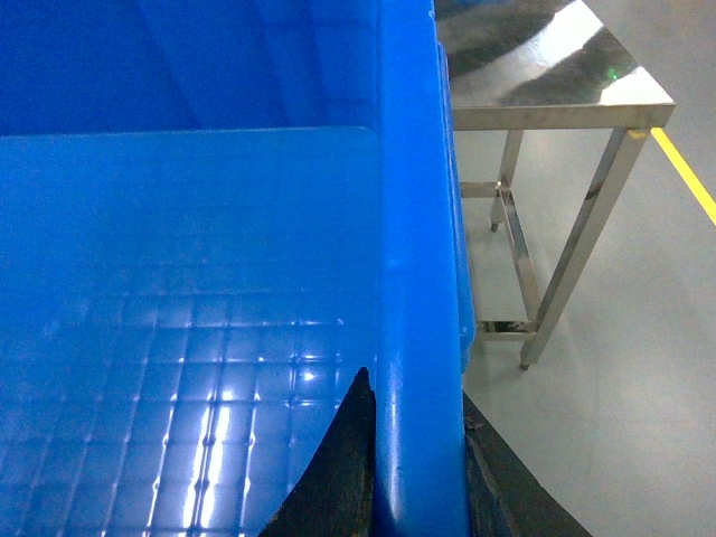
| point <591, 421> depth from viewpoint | 1.17 m. |
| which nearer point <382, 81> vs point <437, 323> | Point <437, 323>. |
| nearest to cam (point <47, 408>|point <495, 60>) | Point <47, 408>. |
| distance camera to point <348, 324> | 0.26 m. |
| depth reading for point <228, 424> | 0.24 m. |
